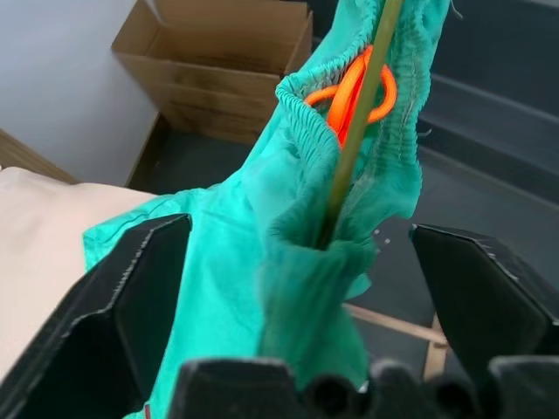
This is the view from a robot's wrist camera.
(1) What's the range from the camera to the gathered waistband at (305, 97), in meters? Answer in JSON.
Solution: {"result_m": 0.130}
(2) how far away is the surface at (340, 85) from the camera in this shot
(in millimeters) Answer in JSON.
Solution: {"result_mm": 125}
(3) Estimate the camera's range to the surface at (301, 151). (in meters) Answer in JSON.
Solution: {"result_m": 0.119}
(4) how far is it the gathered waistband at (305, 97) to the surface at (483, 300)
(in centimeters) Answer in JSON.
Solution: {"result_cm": 9.1}
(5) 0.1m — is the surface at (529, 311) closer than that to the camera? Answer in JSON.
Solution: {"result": true}
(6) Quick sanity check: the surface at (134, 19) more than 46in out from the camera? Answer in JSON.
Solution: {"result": false}
